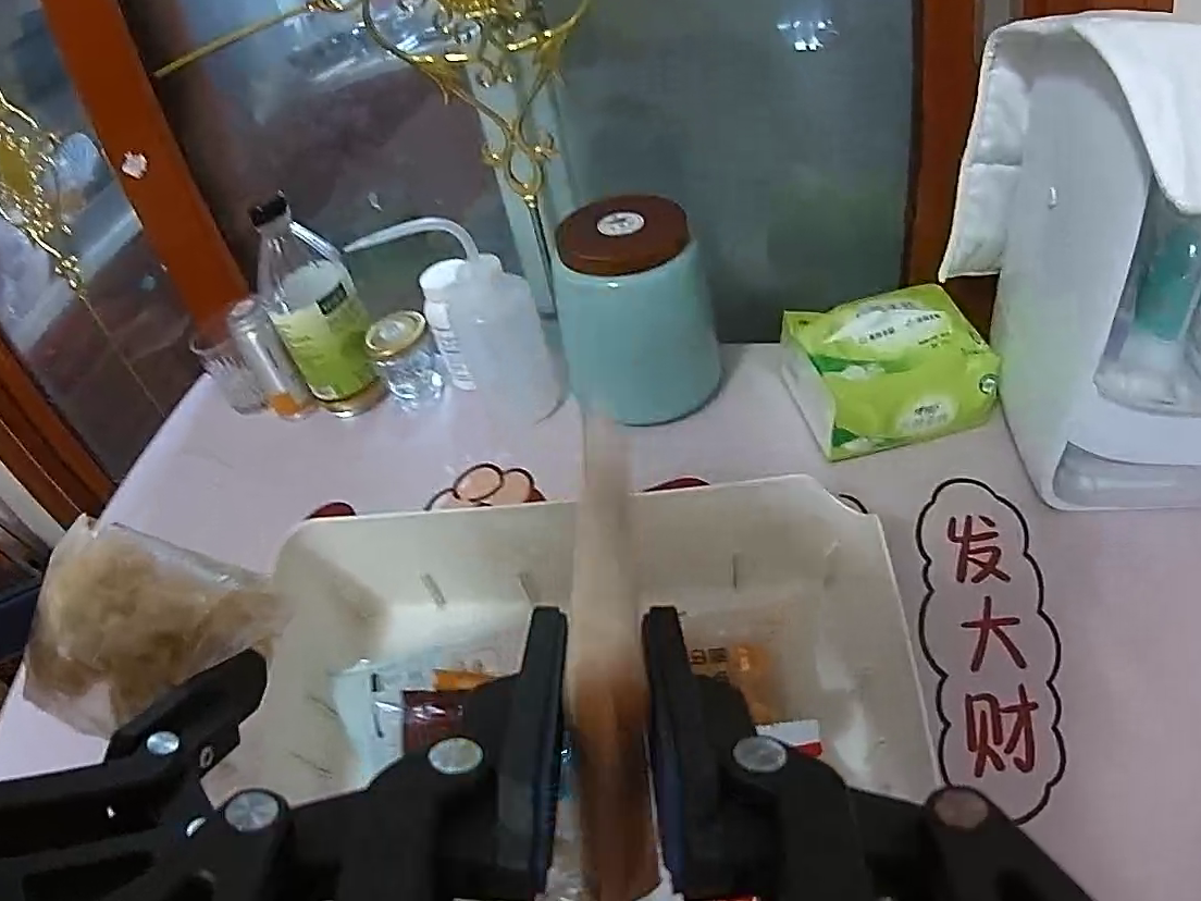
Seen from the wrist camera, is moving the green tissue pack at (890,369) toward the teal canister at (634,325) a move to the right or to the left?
left
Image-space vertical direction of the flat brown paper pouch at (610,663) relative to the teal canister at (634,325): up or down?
down
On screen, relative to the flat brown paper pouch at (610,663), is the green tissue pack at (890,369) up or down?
up
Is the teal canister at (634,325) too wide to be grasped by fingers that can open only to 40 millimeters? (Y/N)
Y
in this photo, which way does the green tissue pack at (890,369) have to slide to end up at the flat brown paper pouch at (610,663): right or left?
left
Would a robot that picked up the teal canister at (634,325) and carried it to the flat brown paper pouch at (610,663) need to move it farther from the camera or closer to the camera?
closer
